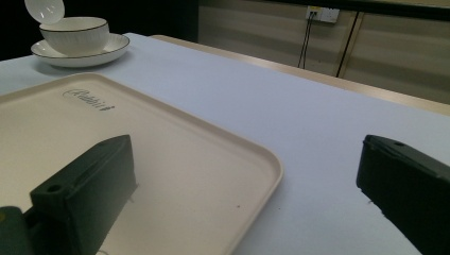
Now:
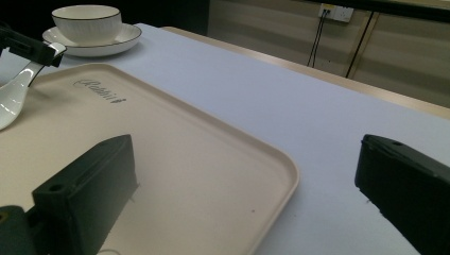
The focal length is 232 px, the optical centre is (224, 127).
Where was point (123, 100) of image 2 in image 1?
[112, 107]
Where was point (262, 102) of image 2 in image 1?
[248, 103]
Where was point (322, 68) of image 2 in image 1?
[312, 69]
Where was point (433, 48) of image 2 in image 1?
[418, 44]
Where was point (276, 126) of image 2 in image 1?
[262, 126]
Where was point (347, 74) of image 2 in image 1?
[337, 74]
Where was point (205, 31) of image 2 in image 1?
[196, 38]
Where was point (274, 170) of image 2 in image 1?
[259, 167]
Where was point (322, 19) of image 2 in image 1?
[309, 21]
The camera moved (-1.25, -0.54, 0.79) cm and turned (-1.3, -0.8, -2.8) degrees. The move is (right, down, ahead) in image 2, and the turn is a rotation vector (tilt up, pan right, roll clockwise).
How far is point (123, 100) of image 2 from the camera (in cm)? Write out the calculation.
Same point in image 1: (112, 107)
Lens distortion: small
Without the rotation = (112, 107) rotated by (1.3, 0.8, 2.8) degrees = (117, 96)
Disparity in x = 117 - 123 = -6 px, too small to triangulate
Depth ≈ 31.4 cm
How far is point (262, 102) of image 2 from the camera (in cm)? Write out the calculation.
Same point in image 1: (248, 103)
Lens distortion: small
Without the rotation = (248, 103) rotated by (1.3, 0.8, 2.8) degrees = (253, 99)
Disparity in x = 253 - 262 = -9 px, too small to triangulate
Depth ≈ 33.5 cm
